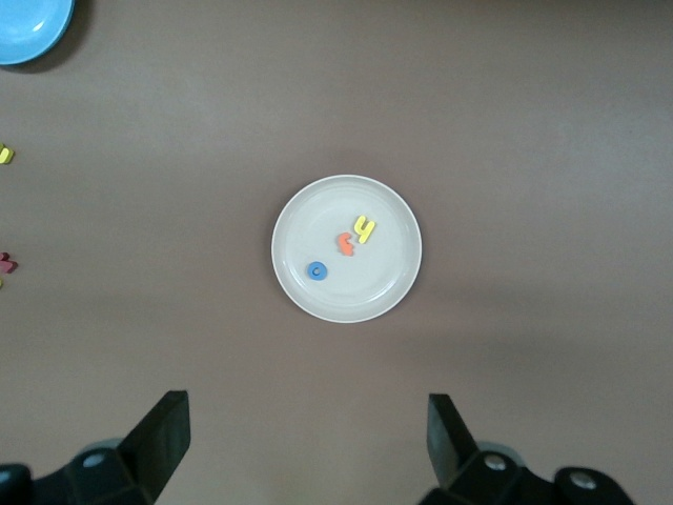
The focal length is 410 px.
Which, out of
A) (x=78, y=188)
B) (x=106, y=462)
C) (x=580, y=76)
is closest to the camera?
(x=106, y=462)

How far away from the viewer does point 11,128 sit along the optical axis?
1.800ft

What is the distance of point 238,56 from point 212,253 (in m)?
0.26

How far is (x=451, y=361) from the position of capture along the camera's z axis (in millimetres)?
585

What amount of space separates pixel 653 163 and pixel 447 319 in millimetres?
340

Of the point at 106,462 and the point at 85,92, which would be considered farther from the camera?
the point at 85,92

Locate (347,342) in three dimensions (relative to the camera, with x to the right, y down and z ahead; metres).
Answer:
(0.012, 0.127, 0.585)

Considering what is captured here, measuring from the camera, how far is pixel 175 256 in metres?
0.57

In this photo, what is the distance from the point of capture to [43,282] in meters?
0.58

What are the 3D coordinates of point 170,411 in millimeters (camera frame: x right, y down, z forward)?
(-55, 52, 133)

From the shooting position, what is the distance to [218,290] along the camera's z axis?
57.8 cm

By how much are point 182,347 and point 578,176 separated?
60.2cm

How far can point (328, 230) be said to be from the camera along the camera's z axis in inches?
21.80

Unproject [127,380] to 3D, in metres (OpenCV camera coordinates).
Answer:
(-0.316, 0.189, 0.605)

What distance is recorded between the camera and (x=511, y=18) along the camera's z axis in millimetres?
509

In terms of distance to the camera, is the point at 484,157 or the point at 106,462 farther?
the point at 484,157

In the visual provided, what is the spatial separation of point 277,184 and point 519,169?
325 mm

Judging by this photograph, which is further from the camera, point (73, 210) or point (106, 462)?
point (73, 210)

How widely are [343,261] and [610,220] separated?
0.37 metres

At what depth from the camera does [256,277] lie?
57.3 cm

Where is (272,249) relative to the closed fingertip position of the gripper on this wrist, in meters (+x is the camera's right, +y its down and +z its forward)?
(-0.077, -0.065, 0.375)

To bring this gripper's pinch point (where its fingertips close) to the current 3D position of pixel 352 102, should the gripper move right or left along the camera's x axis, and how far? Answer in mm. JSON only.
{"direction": "right", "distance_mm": 29}

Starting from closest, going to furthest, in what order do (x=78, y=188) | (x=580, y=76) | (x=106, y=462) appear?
1. (x=106, y=462)
2. (x=580, y=76)
3. (x=78, y=188)

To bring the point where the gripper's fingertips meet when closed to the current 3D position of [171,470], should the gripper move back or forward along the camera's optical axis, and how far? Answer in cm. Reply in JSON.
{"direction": "back", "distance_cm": 3.3}

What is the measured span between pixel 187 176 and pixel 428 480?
0.57 m

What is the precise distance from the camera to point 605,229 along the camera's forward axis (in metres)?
0.55

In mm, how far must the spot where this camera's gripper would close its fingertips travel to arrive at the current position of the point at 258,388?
471
